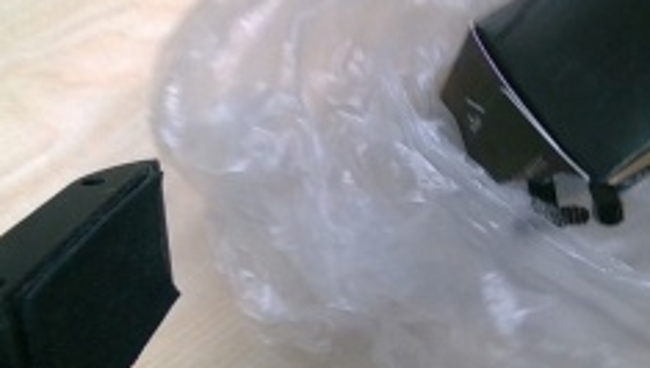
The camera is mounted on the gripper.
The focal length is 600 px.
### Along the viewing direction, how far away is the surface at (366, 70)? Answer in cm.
19

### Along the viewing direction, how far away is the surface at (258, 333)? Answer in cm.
18

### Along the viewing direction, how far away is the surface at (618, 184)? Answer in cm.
14

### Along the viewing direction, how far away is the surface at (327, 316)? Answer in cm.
18

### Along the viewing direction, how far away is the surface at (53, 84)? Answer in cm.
20

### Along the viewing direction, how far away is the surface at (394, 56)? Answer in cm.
19

